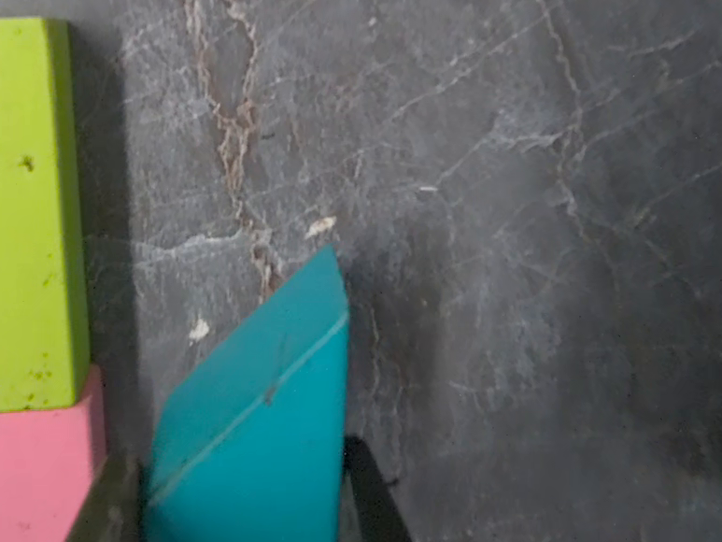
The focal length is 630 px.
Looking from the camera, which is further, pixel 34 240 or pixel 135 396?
pixel 135 396

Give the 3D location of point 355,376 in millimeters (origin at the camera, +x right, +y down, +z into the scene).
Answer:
(-3, 18, 133)

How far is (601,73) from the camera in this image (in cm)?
12.7

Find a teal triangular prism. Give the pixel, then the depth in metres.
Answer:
(257, 428), 0.083 metres

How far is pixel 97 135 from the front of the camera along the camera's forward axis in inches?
4.10

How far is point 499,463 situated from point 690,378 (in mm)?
43

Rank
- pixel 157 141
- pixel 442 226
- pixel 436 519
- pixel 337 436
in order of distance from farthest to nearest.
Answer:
pixel 436 519, pixel 442 226, pixel 157 141, pixel 337 436

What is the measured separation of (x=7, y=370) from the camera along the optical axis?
0.10 meters

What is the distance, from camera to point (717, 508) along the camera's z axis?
0.17 m

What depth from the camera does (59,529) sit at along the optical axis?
0.11 m

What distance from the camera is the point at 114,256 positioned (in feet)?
0.37

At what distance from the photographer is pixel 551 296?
0.14 meters

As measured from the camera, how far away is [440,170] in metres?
0.12

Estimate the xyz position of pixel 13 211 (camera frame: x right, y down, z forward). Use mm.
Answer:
(-55, -8, 91)

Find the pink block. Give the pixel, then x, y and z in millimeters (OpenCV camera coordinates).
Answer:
(14, 477), at (-60, 33, 106)

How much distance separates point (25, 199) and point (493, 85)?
0.282ft

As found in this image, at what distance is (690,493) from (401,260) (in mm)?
82

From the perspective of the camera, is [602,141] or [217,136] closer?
[217,136]

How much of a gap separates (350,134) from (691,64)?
6.7 centimetres
